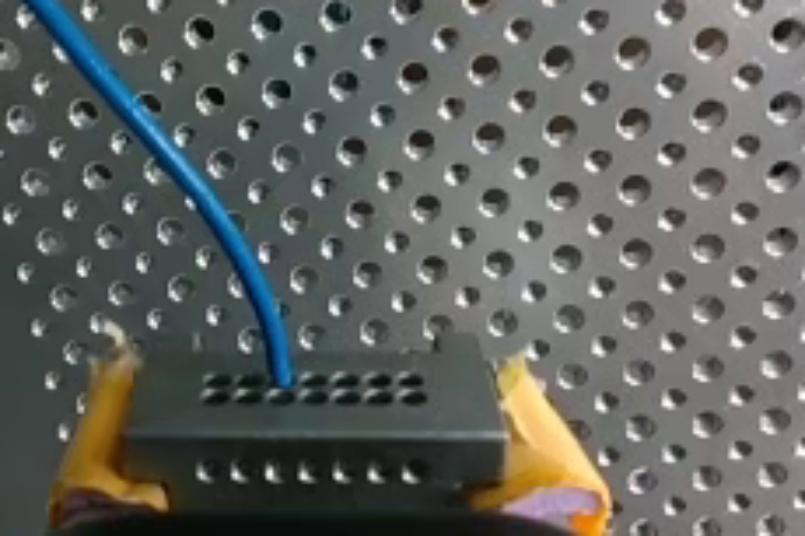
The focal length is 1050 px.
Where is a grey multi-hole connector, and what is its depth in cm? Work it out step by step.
Location: (383, 436)
Edges: (126, 431), (501, 422)
Span in pixels = √((501 − 126)² + (431 − 422)²) = 375 px
True span ≈ 4.0 cm
Depth = focal length × true span / span in pixels = 1050 × 4.0 / 375 = 11.2 cm
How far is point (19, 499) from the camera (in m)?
0.379
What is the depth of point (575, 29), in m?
0.293
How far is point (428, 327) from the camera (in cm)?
33.6
